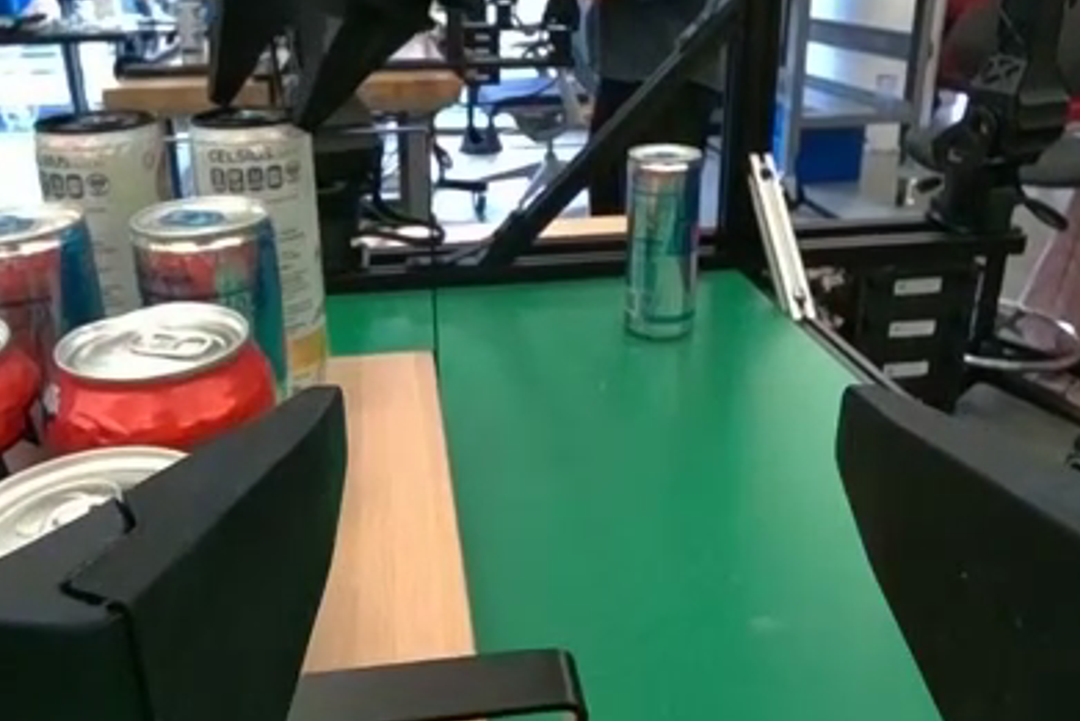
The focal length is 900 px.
From the camera's view, which side of the red can at (161,371) should you push, right or left, to slide it toward the blue-tabbed can at (664,167)?
(1) right
(2) left
2

Is a rightward sweep from the image centre the one that risks meeting the red can at (161,371)?
(1) no
(2) yes
1

If this photo were printed on thin paper and viewed through the back against a light, would the blue-tabbed can at (664,167) appear to the left or right of the blue can at (205,236)?
(1) right
(2) left
2

